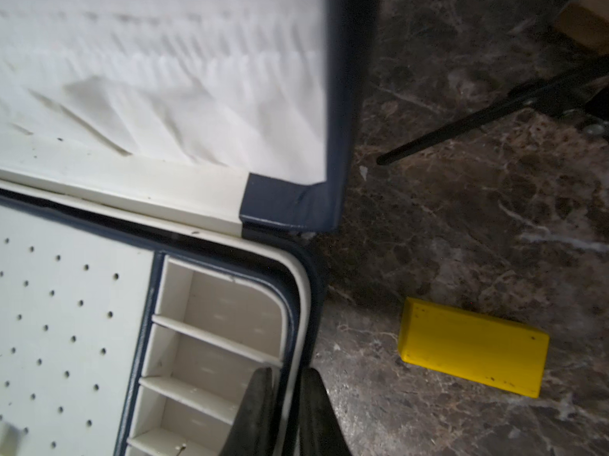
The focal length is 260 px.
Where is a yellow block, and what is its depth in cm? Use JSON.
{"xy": [479, 347], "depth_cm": 12.6}
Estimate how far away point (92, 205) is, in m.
0.11
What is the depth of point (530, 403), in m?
0.13
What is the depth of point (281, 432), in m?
0.09
